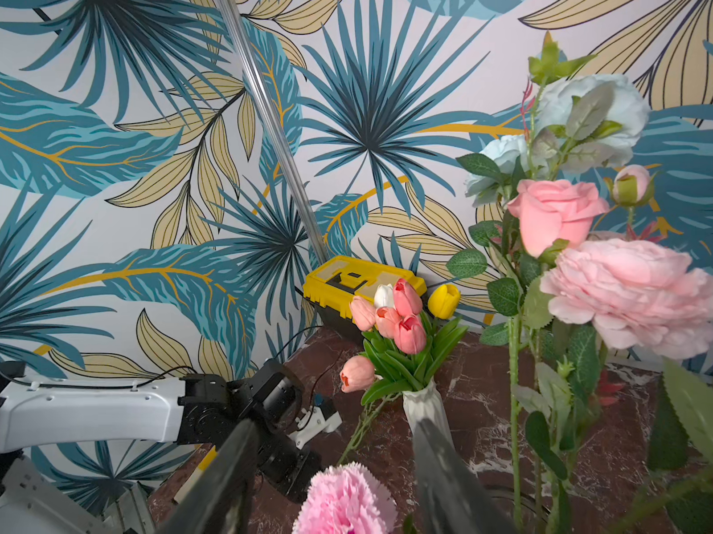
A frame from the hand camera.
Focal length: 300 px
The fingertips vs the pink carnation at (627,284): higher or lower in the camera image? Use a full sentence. The fingertips are lower in the camera image.
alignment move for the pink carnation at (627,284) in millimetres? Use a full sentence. Pointing the fingers straight at the pink carnation at (627,284) calls for a shift of 162 millimeters to the right and 4 millimeters up.
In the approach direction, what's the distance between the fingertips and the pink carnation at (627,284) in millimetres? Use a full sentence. In the gripper's forward direction, the gap from the tips to the pink carnation at (627,284) measures 83 millimeters.
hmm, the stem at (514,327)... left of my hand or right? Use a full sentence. To center on the stem at (514,327), the arm must translate right.
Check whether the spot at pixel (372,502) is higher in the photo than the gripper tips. No.
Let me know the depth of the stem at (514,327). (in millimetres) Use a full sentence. From the look of it, the stem at (514,327) is 268 millimeters from the camera.
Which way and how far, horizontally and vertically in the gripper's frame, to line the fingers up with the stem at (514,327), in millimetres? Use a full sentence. The in-plane displacement from the gripper axis to the stem at (514,327) amounts to 160 millimeters to the right and 80 millimeters down.
